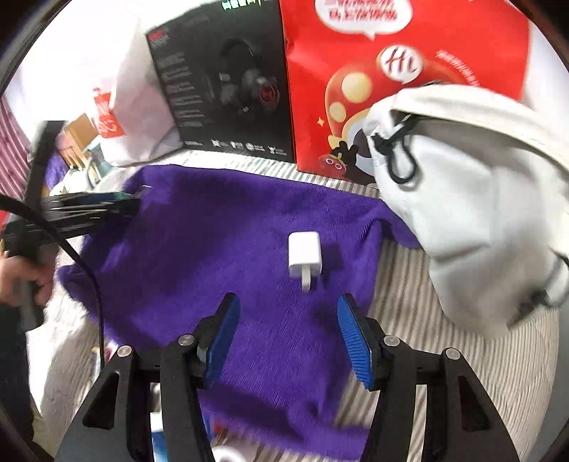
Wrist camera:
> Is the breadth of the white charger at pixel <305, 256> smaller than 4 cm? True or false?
True
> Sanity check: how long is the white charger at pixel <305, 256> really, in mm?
50 mm
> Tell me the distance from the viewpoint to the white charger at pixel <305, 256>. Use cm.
17.0 cm
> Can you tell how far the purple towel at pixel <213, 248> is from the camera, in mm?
214 mm
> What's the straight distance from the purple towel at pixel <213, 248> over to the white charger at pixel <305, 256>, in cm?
9.9 cm
